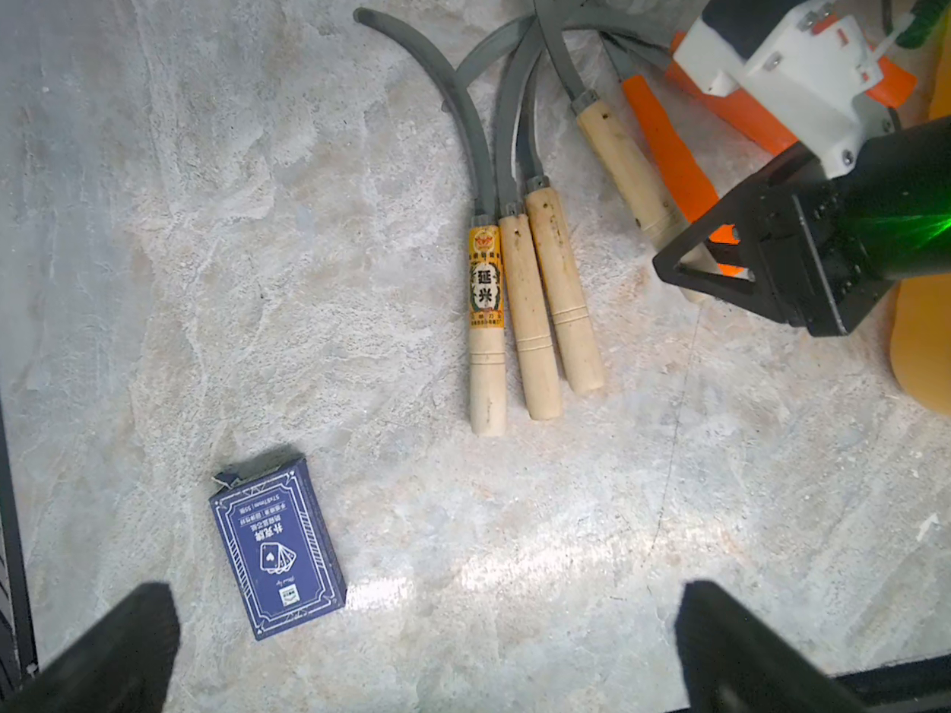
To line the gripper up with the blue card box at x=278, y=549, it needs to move 9.3 cm left.
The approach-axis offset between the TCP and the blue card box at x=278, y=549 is 16.4 cm.
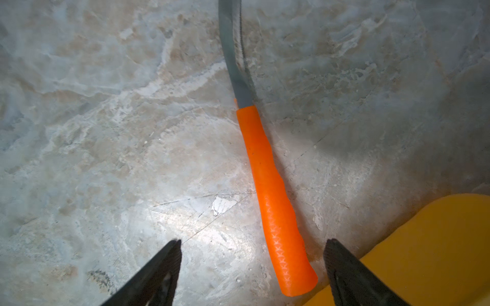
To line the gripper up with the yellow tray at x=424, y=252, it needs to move 11.1 cm right.
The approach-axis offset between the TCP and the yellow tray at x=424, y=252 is 1.0 cm.
